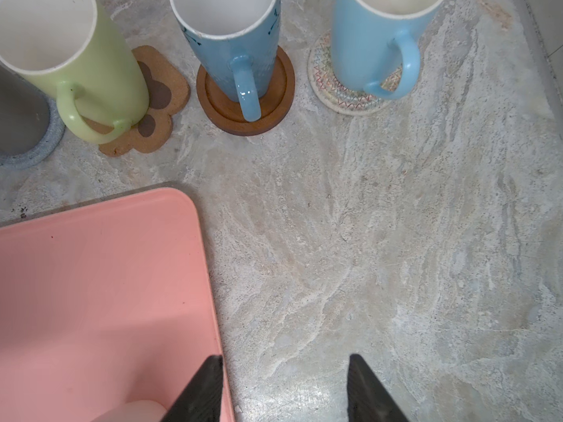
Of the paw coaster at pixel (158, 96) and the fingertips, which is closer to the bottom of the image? The fingertips.
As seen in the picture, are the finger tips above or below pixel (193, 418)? Above.
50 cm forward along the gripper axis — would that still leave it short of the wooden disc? Nope.
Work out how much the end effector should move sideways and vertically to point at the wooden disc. Left by 0.2 cm, up by 6.5 cm.
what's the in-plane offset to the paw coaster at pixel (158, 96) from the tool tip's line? Left by 13.2 cm, up by 6.5 cm.
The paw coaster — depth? Roughly 30.3 cm.
